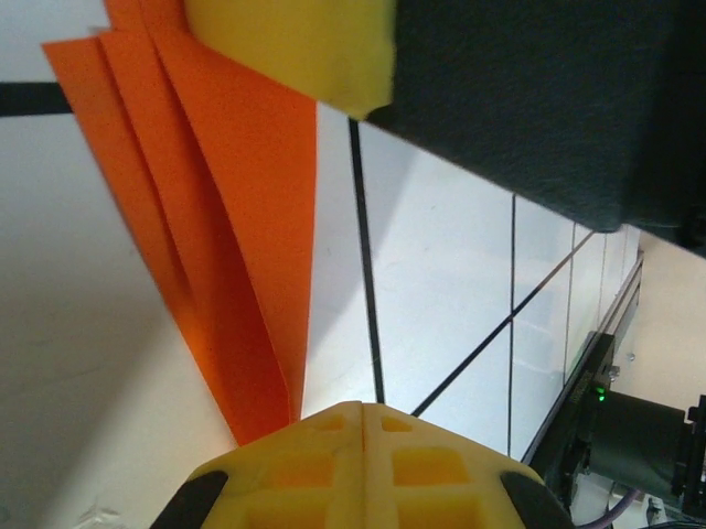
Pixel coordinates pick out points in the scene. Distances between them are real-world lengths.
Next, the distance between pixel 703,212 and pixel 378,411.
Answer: roughly 6.2 cm
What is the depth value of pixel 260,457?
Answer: roughly 6.9 cm
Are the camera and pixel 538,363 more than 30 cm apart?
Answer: no
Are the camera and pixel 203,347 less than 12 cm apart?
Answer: yes
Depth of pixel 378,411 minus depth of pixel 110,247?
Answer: roughly 2.1 cm
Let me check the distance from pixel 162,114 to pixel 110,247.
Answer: roughly 2.2 cm
